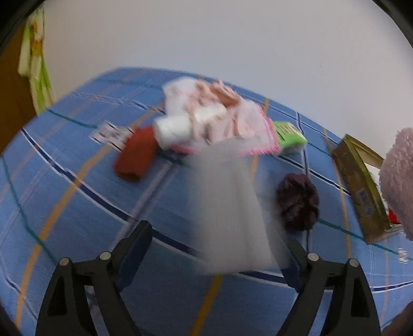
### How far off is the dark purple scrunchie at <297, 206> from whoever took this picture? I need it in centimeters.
12.8 cm

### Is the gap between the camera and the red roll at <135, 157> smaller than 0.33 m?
Yes

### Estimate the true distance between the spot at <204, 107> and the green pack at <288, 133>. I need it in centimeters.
12.1 cm

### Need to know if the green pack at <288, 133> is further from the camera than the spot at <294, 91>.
No

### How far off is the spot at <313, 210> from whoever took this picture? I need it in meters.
0.125 m

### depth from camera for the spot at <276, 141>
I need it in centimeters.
18.5 cm

